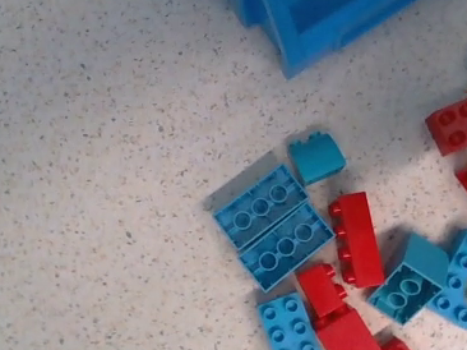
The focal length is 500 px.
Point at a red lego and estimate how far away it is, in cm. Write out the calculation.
Pixel: (363, 271)
Edge pixels: (347, 194), (365, 287)
Size in pixels = sqrt((365 - 347)^2 + (287 - 194)^2) = 95 px
True size ≈ 6.3 cm
Distance = focal length * true size / size in pixels = 500 * 6.3 / 95 = 33.2 cm
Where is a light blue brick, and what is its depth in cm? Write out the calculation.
Pixel: (277, 194)
Edge pixels: (226, 233), (296, 180)
Size in pixels = sqrt((296 - 226)^2 + (233 - 180)^2) = 88 px
True size ≈ 6.3 cm
Distance = focal length * true size / size in pixels = 500 * 6.3 / 88 = 35.8 cm
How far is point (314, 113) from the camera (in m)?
0.38
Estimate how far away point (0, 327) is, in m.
0.38
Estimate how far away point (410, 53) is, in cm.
37.9
